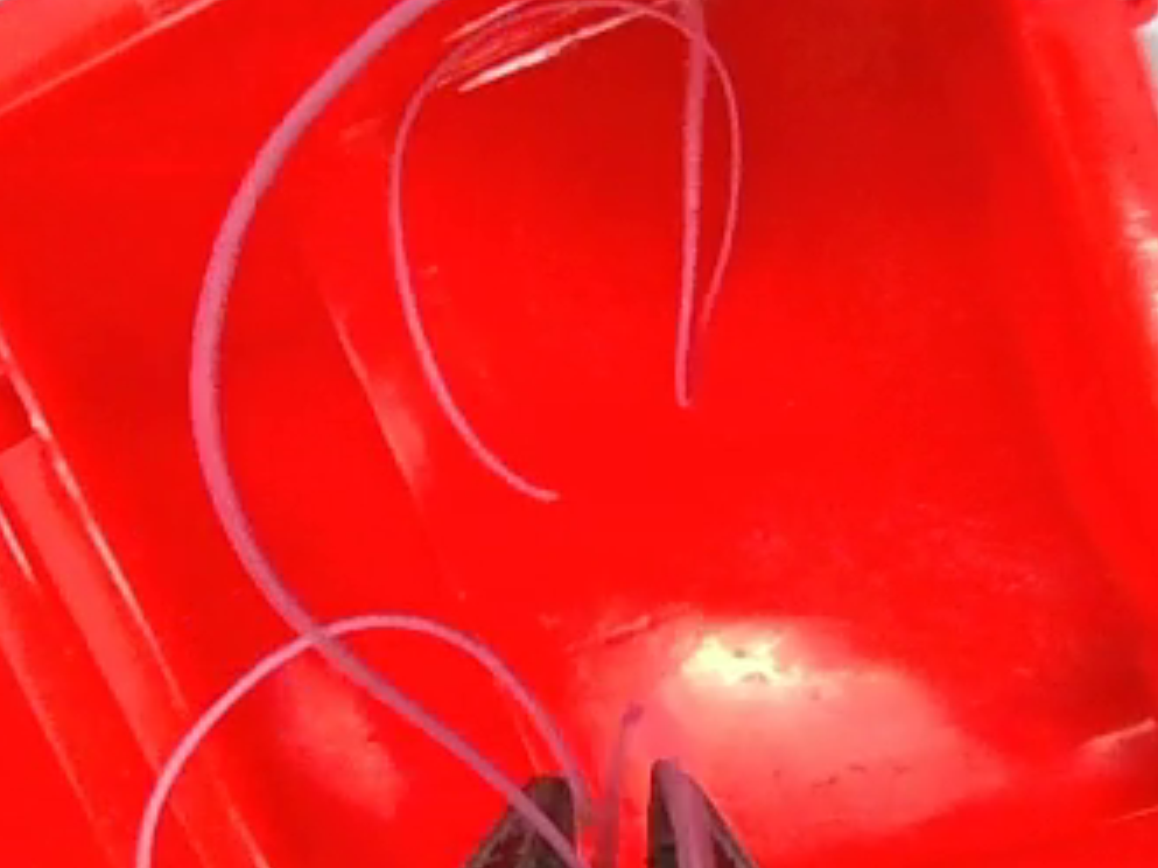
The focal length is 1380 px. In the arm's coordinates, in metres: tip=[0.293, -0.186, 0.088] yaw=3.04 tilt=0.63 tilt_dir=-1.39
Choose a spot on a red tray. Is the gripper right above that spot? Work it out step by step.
Red tray: pixel (928, 288)
Where the gripper would land: (710, 622)
Gap right in the picture ≈ 0.031 m
Gap up in the picture ≈ 0.051 m
Picture right, in the arm's axes = (cos(yaw), sin(yaw)) = (cos(3.04), sin(3.04)) = (-0.995, 0.101)
Picture up, in the arm's axes = (-sin(yaw), cos(yaw)) = (-0.101, -0.995)
Move = gap right · picture right + gap up · picture up = 0.031 · (-0.995, 0.101) + 0.051 · (-0.101, -0.995) = (-0.036, -0.048) m
Target = tip + move = (0.293, -0.186) + (-0.036, -0.048) = (0.257, -0.234) m
Distance to move = √((-0.036)² + (-0.048)²) = 0.060 m
Lined up (within 0.02 m)? 0.060 ≥ 0.02, so no
